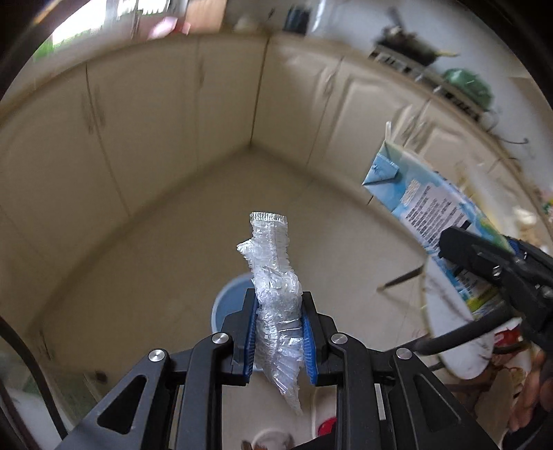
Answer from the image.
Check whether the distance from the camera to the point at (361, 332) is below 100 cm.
yes
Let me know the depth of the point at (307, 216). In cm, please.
102.3
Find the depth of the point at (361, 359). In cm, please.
6.4
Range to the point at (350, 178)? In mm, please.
1061
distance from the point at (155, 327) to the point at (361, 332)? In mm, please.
744
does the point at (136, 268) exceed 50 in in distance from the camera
no
